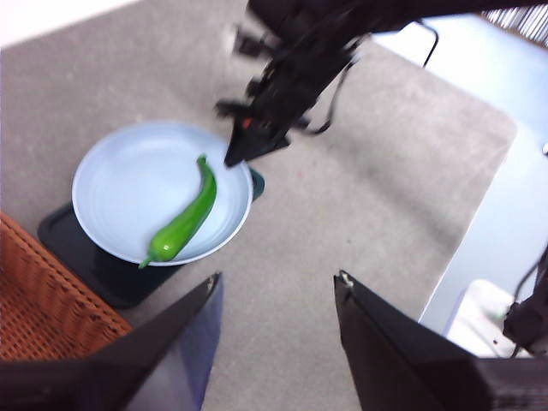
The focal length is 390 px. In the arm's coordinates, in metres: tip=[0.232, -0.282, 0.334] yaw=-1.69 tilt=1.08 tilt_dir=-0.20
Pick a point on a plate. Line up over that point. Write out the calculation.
Plate: pixel (138, 177)
Where the gripper would land: below the image
Error right in the image ≈ -0.147 m
Error up in the image ≈ 0.293 m
Image right, in the arm's axes = (cos(yaw), sin(yaw)) = (cos(-1.69), sin(-1.69)) = (-0.119, -0.993)
Image up, in the arm's axes = (-sin(yaw), cos(yaw)) = (0.993, -0.119)
Move = error right * image right + error up * image up = -0.147 * (-0.119, -0.993) + 0.293 * (0.993, -0.119) = (0.308, 0.111) m
Target = tip + move = (0.232, -0.282) + (0.308, 0.111) = (0.540, -0.171) m
Length of the move = sqrt(0.308^2 + 0.111^2) = 0.327 m
Lined up to begin with (within 0.02 m)? 0.327 >= 0.02, so no
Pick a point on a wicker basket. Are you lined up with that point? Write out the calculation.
Wicker basket: pixel (54, 318)
Where the gripper would land: below the image
Error right in the image ≈ -0.190 m
Error up in the image ≈ 0.109 m
Image right, in the arm's axes = (cos(yaw), sin(yaw)) = (cos(-1.69), sin(-1.69)) = (-0.119, -0.993)
Image up, in the arm's axes = (-sin(yaw), cos(yaw)) = (0.993, -0.119)
Move = error right * image right + error up * image up = -0.190 * (-0.119, -0.993) + 0.109 * (0.993, -0.119) = (0.131, 0.176) m
Target = tip + move = (0.232, -0.282) + (0.131, 0.176) = (0.363, -0.106) m
Length of the move = sqrt(0.131^2 + 0.176^2) = 0.219 m
Lined up (within 0.02 m)? 0.219 >= 0.02, so no
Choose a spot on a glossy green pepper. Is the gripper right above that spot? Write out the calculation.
Glossy green pepper: pixel (172, 237)
Where the gripper would land: below the image
Error right in the image ≈ -0.084 m
Error up in the image ≈ 0.192 m
Image right, in the arm's axes = (cos(yaw), sin(yaw)) = (cos(-1.69), sin(-1.69)) = (-0.119, -0.993)
Image up, in the arm's axes = (-sin(yaw), cos(yaw)) = (0.993, -0.119)
Move = error right * image right + error up * image up = -0.084 * (-0.119, -0.993) + 0.192 * (0.993, -0.119) = (0.201, 0.061) m
Target = tip + move = (0.232, -0.282) + (0.201, 0.061) = (0.433, -0.221) m
Length of the move = sqrt(0.201^2 + 0.061^2) = 0.210 m
Lined up (within 0.02 m)? 0.210 >= 0.02, so no
